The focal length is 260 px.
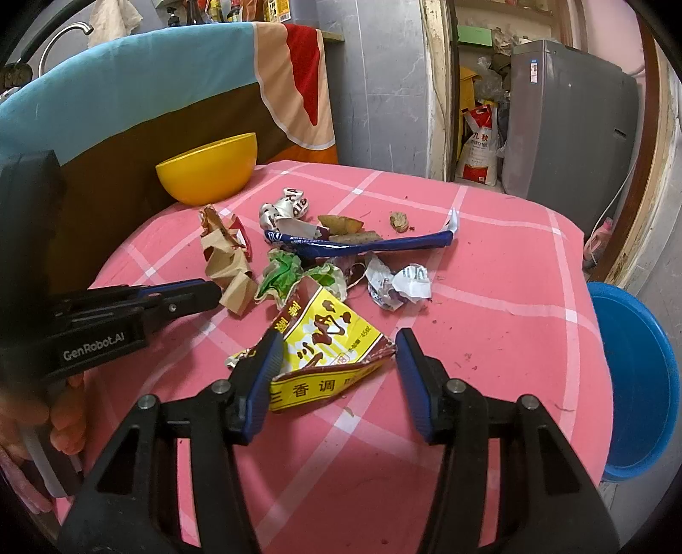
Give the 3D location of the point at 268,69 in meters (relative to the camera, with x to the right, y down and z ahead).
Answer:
(-0.114, -0.337, 0.332)

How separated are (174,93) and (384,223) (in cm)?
30.6

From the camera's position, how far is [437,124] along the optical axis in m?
0.541

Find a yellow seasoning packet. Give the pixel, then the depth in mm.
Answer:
(327, 341), 112 mm

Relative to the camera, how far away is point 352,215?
24.6cm

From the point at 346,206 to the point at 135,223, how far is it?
0.277m

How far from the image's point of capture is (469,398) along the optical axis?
0.066m

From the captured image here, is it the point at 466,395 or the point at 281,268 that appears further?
the point at 281,268

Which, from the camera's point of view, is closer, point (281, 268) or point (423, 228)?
point (281, 268)

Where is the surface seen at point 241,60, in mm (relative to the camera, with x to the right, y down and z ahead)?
(-142, -316, 278)

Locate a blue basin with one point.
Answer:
[635, 379]

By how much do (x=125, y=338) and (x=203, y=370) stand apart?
5.2cm

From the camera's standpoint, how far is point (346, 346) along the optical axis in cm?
11.1

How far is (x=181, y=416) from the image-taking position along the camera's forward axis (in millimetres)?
62

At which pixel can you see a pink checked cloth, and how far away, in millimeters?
(490, 264), 168 millimeters

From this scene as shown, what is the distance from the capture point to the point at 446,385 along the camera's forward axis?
72mm

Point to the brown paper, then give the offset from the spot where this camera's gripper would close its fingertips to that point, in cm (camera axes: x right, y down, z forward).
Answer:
[232, 281], offset (-6.8, -2.9, 2.9)

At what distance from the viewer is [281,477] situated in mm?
85

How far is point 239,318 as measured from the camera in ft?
0.515

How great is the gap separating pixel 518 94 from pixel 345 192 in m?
1.194

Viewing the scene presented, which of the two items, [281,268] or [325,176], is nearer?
[281,268]
